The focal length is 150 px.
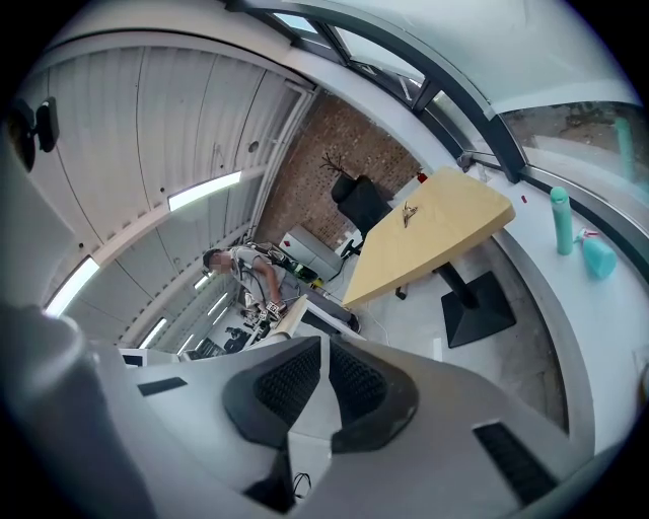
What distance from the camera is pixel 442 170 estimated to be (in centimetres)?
56.4

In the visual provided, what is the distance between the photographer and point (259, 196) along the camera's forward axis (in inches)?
123.80

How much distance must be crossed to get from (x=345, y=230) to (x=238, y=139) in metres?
2.712

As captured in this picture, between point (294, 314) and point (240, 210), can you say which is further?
point (240, 210)

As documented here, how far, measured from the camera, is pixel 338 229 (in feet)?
11.484

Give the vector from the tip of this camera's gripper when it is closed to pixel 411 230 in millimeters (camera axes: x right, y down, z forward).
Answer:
(324, -164, 411)

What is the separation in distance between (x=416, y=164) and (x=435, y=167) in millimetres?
1177

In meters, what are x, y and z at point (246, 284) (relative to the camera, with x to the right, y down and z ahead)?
(-0.746, 0.225, 1.365)

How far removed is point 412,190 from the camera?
2.413 meters

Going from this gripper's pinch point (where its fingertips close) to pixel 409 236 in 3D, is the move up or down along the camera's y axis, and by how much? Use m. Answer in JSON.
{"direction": "up", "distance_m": 0.139}

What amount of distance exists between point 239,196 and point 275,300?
294.1 cm

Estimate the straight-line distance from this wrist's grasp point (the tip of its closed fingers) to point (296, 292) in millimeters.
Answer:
1380

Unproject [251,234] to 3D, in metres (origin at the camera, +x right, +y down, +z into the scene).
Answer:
(-2.157, -0.772, 4.249)

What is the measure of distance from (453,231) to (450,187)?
0.874ft

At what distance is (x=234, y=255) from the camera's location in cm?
130.8

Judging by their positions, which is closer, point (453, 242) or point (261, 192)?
point (453, 242)

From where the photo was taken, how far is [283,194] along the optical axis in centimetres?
338.8

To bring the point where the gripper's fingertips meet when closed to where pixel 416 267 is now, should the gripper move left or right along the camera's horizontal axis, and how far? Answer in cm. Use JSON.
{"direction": "right", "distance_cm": 24.7}

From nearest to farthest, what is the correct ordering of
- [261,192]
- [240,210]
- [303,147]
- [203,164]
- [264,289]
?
[264,289] < [203,164] < [303,147] < [261,192] < [240,210]

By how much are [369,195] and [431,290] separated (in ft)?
3.249

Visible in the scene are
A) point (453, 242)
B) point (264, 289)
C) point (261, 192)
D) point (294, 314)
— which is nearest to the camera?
point (453, 242)

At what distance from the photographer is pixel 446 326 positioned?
2.520 feet

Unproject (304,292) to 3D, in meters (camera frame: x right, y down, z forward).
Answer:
(-0.198, 0.309, 1.468)

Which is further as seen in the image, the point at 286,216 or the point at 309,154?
the point at 286,216

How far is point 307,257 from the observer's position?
11.621ft

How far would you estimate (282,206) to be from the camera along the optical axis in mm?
3600

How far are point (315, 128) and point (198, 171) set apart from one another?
2.125m
